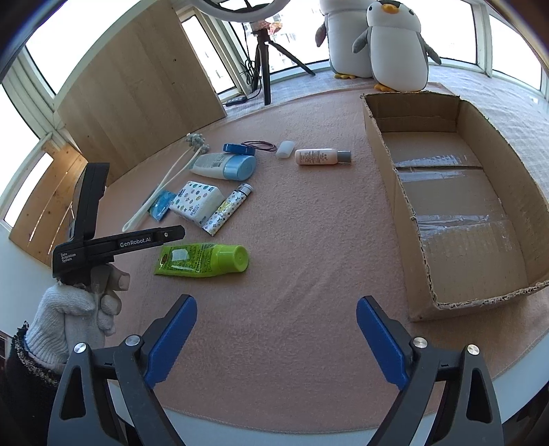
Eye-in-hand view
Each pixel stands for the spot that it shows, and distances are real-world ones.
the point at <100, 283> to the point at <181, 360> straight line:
12cm
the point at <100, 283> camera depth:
15cm
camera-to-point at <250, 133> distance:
36cm
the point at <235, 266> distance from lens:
20cm
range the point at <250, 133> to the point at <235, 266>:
27cm
